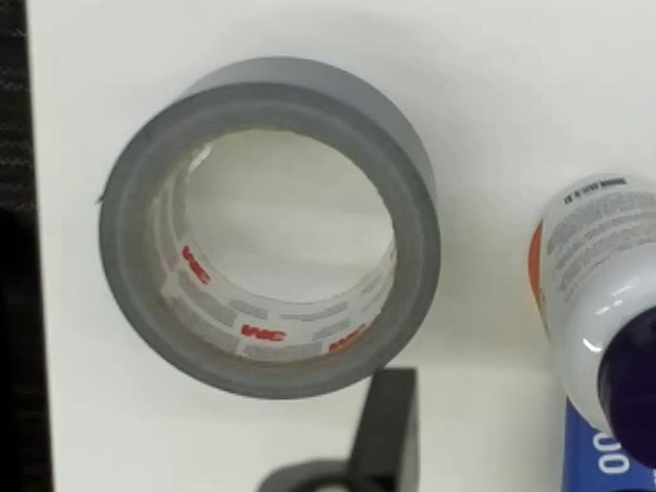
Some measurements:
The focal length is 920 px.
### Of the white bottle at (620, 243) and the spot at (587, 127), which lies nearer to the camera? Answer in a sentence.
Between the white bottle at (620, 243) and the spot at (587, 127), the one that comes first in depth is the white bottle at (620, 243).

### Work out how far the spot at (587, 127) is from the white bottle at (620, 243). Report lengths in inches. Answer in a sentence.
Taking depth into account, the spot at (587, 127) and the white bottle at (620, 243) are 2.7 in apart.

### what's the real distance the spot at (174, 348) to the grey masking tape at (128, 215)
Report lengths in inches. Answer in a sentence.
Taking depth into account, the spot at (174, 348) and the grey masking tape at (128, 215) are 1.7 in apart.

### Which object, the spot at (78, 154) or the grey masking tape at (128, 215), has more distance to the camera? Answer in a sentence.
Between the grey masking tape at (128, 215) and the spot at (78, 154), the one that lies farther from the camera is the spot at (78, 154).

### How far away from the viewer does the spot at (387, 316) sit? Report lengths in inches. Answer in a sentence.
The spot at (387, 316) has a depth from the camera of 11.6 in.

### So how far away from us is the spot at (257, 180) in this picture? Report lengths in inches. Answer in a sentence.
The spot at (257, 180) has a depth from the camera of 13.1 in.

